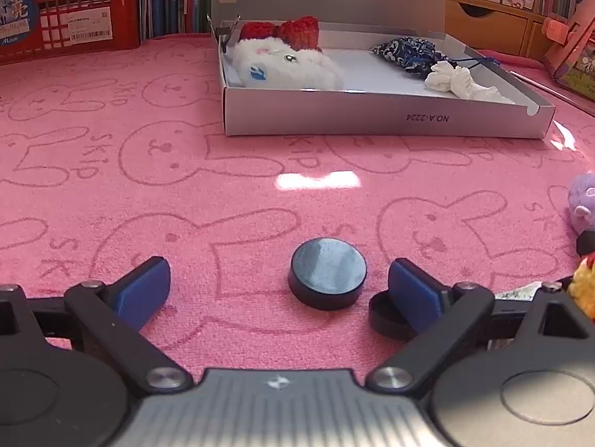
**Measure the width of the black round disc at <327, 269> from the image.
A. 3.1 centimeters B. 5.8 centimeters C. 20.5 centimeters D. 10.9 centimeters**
A

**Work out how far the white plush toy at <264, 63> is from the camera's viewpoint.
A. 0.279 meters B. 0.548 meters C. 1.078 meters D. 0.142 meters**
A

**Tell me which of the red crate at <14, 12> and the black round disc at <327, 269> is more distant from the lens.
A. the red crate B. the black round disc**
A

